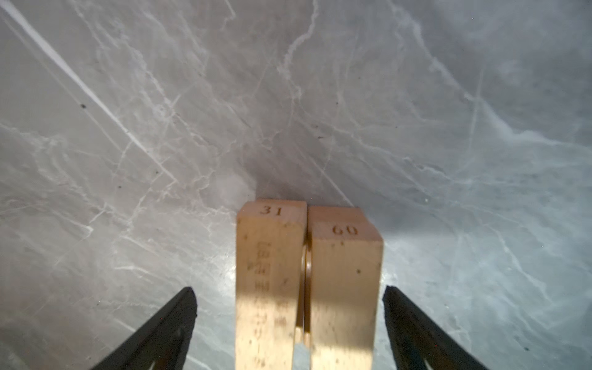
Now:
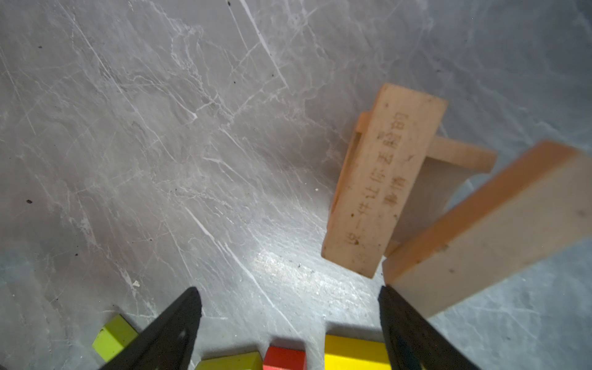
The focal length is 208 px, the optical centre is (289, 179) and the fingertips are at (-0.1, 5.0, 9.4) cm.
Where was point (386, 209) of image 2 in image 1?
[279, 331]
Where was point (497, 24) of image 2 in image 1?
[362, 82]
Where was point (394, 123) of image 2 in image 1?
[259, 253]
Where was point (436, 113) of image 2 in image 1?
[295, 236]
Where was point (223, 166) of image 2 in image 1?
[138, 272]
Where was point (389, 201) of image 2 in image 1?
[280, 323]
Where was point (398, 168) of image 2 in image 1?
[277, 292]
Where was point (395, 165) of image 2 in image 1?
[273, 291]
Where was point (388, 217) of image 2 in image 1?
[284, 337]
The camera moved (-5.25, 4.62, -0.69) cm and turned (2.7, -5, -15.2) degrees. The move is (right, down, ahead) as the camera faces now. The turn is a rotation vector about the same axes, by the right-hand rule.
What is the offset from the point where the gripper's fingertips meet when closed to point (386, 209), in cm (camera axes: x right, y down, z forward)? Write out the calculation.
In image 1: (279, 331)
Lens distortion: small
Without the rotation = (279, 331) rotated by (-2.7, 5, 15.2) degrees = (255, 339)
Parallax in x = 255 - 386 = -131 px
Pixels from centre = 255 - 289 = -34 px
Depth = (focal length × move right - pixels from centre × move ahead) / parallax = (208 × (-5.25) - (-34) × (-0.69)) / (-131) = (-1092 - 23.46) / (-131) = -1115.46 / (-131) = 8.5 cm
Right of the camera = (x - centre x) × depth / focal length = (386 - 289) × 8.5 / 208 = 4.0 cm
Down from the camera = (y - centre y) × depth / focal length = (209 - 179) × 8.5 / 208 = 1.2 cm
From the fingertips = (right, down, depth) - fingertips = (4.0, 1.2, 8.5) - (-0.1, 5.0, 9.4) = (4.1, -3.8, -0.9) cm
Would closing now pinch that exact spot? no
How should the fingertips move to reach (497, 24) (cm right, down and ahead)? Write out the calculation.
In image 1: (362, 82)
Lens distortion: small
Without the rotation = (362, 82) rotated by (-2.7, 5, 15.2) degrees = (404, 115)
Parallax in x = 404 - 497 = -93 px
Pixels from centre = 404 - 289 = 115 px
Depth = (focal length × move right - pixels from centre × move ahead) / parallax = (208 × (-5.25) - 115 × (-0.69)) / (-93) = (-1092 - (-79.35)) / (-93) = -1012.65 / (-93) = 10.9 cm
Right of the camera ≈ 11.0 cm
Down from the camera ≈ -7.6 cm
From the fingertips = (right, down, depth) - fingertips = (11.0, -7.6, 10.9) - (-0.1, 5.0, 9.4) = (11.1, -12.6, 1.5) cm
Would closing now pinch that exact spot? no
